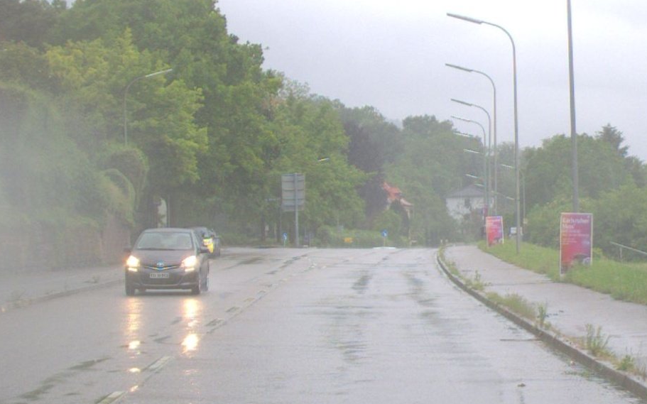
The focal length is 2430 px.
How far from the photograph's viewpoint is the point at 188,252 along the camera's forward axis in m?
55.7

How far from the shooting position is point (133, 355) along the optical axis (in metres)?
27.0

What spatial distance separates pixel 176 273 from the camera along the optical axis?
2178 inches

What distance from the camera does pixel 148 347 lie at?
93.1 feet
